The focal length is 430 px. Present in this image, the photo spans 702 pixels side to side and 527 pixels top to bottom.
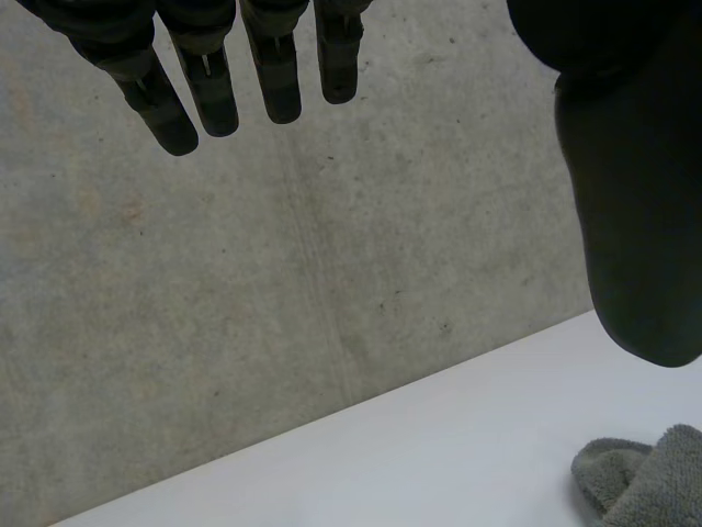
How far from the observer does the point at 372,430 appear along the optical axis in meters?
0.637

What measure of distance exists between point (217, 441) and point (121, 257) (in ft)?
1.067

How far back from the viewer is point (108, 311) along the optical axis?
0.636 meters

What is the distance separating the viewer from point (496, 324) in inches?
33.37

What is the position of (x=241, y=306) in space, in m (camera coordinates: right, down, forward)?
(-0.178, 0.064, 0.696)

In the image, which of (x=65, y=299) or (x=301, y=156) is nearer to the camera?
(x=65, y=299)

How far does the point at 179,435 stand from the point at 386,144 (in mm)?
594

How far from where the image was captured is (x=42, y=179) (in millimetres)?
607

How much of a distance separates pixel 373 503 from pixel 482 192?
0.589 m

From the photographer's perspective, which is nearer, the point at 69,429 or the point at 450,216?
the point at 69,429

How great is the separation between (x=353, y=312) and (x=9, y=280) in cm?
51.1

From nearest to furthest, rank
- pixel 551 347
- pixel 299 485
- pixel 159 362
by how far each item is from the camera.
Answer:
pixel 299 485 < pixel 159 362 < pixel 551 347

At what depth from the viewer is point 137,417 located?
2.134 ft

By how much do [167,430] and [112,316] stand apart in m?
0.195

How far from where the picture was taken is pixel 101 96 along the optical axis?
0.629m

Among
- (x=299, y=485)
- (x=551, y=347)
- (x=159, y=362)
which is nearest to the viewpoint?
(x=299, y=485)

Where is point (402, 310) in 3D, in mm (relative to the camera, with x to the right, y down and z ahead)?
(91, 78, 784)

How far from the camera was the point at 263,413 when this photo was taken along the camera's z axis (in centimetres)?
70.9

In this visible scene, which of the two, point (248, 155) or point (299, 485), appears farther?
point (248, 155)

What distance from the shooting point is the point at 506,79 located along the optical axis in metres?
0.847

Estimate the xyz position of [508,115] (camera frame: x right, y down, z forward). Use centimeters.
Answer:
(31.0, -30.0, 84.9)

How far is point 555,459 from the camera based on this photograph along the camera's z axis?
460 millimetres

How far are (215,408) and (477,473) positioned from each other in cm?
41.6
